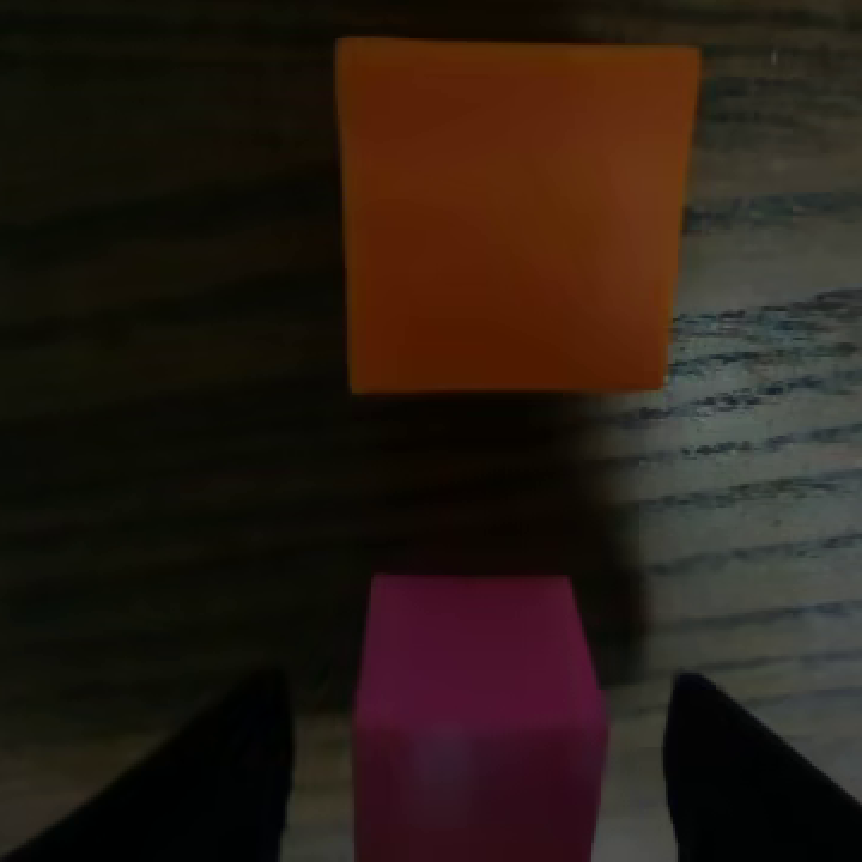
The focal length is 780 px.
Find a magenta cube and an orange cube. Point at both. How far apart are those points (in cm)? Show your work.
Magenta cube: at (475, 705), depth: about 7.7 cm
Orange cube: at (516, 214), depth: about 6.5 cm
Offset in the image plane: about 4.6 cm
Depth offset = 7.7 - 6.5 = 1.2 cm
Straight-line distance = sqrt(offset in the image plane^2 + depth offset^2) = sqrt(4.6^2 + 1.2^2) = 4.8 cm
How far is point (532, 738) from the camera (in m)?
0.075
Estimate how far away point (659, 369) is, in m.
0.072
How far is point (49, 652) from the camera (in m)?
0.100
